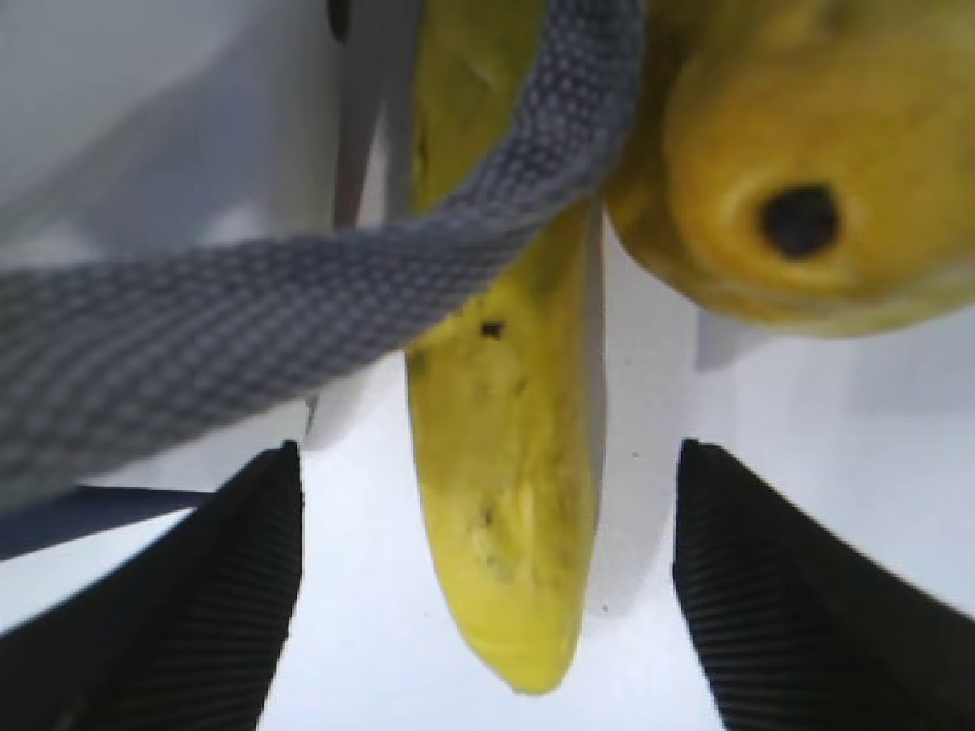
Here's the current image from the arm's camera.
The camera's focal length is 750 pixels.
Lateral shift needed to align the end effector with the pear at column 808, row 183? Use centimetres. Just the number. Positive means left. -3.0
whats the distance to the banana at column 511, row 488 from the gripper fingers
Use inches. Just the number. 0.2
